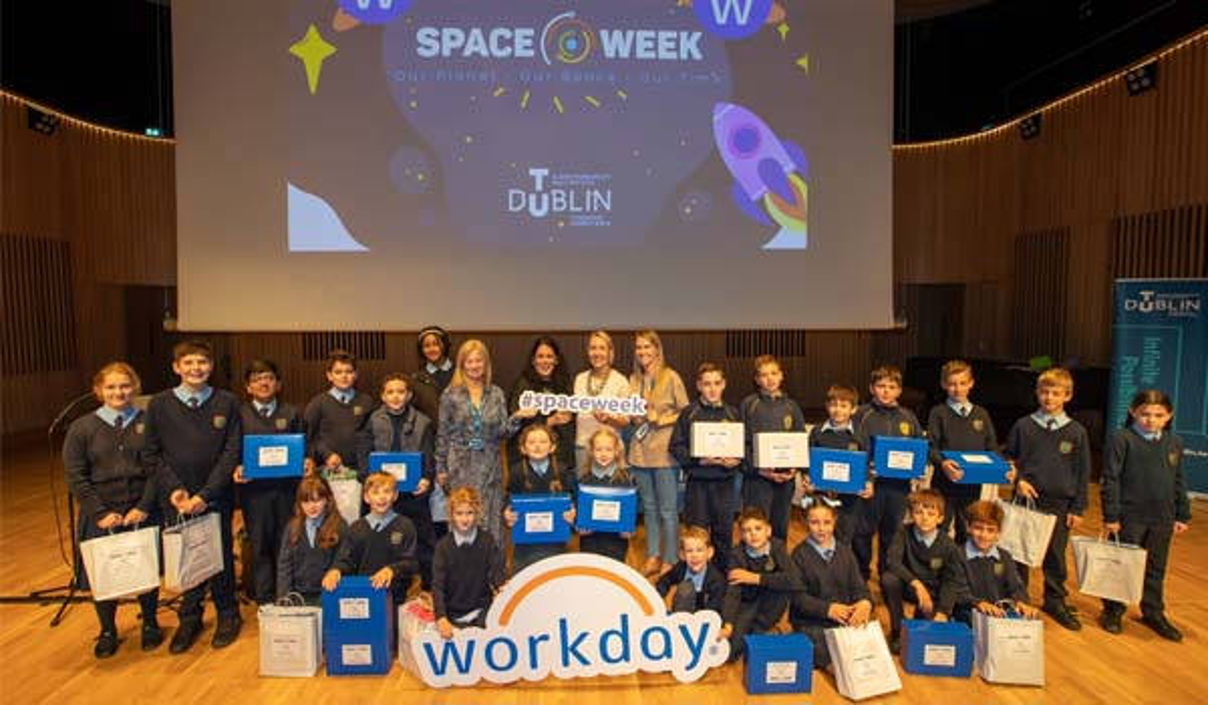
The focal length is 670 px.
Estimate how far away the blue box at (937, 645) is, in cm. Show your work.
Edge pixels: (901, 649), (974, 649)
True size ≈ 34.4 cm
Size in the image = 974 − 901 = 73 px
Distance from the camera = focal length × true size / size in the image = 670 × 34.4 / 73 = 315.7 cm
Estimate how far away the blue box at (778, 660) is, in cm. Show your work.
Edge pixels: (744, 663), (813, 663)
True size ≈ 31.5 cm
Size in the image = 813 − 744 = 69 px
Distance from the camera = focal length × true size / size in the image = 670 × 31.5 / 69 = 305.9 cm
